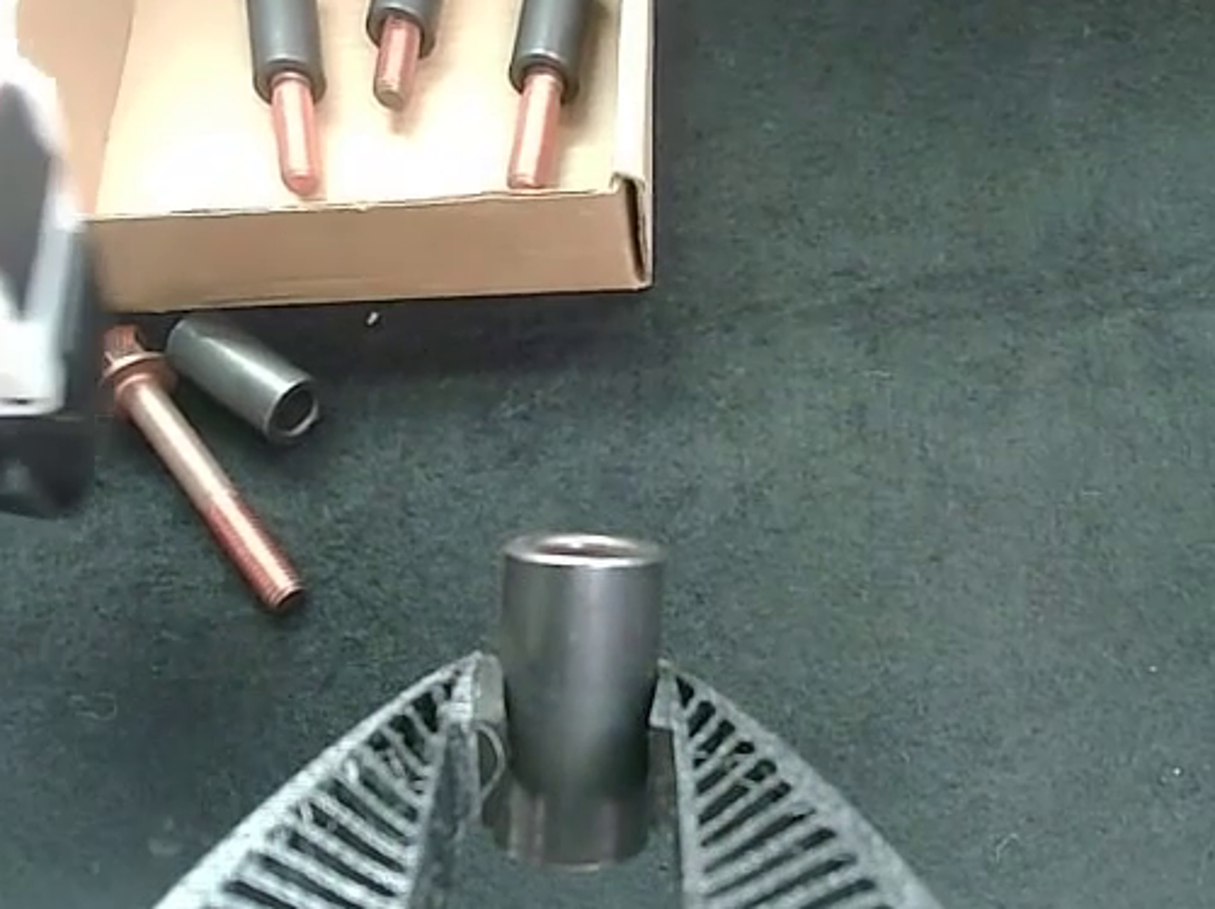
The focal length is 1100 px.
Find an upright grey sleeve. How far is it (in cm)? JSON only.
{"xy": [580, 653], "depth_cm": 12.2}
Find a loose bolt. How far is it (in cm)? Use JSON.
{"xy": [200, 481], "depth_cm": 24.8}
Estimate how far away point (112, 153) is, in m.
0.292
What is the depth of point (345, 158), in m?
0.283
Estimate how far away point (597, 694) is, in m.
0.122
